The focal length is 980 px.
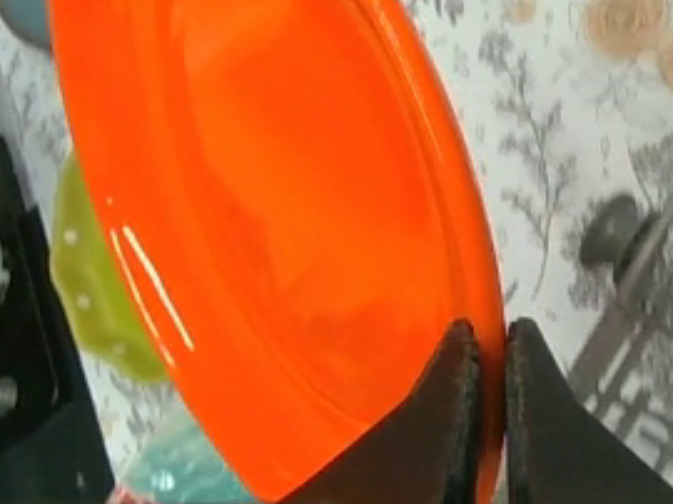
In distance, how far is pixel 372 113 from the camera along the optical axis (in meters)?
0.173

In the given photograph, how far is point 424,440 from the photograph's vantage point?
3.78 inches

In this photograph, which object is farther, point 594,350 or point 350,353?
point 594,350

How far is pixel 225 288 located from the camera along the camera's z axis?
0.232 metres

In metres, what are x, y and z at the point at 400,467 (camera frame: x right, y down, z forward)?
(0.006, 0.019, 0.089)

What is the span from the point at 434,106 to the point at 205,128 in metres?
0.104

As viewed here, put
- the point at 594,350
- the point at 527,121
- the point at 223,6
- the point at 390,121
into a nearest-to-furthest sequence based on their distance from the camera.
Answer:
the point at 390,121, the point at 223,6, the point at 594,350, the point at 527,121

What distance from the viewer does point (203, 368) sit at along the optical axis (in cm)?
23.7

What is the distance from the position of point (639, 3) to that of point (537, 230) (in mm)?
110

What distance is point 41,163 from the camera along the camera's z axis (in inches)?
24.41

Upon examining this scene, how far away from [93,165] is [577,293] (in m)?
0.223

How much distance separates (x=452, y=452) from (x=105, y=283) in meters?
0.464

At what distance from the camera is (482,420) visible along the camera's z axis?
101 millimetres

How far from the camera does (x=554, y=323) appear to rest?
0.401 metres

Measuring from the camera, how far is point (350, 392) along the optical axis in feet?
0.671

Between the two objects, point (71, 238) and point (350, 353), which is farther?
point (71, 238)

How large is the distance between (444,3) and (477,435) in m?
0.404

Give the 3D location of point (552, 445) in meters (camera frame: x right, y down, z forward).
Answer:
(0.021, 0.018, 0.092)

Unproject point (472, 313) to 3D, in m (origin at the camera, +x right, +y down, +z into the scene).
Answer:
(0.018, 0.008, 0.130)

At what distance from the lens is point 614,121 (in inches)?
15.98

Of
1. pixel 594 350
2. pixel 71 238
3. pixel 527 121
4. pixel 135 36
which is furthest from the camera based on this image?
pixel 71 238

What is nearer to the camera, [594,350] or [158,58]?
[158,58]
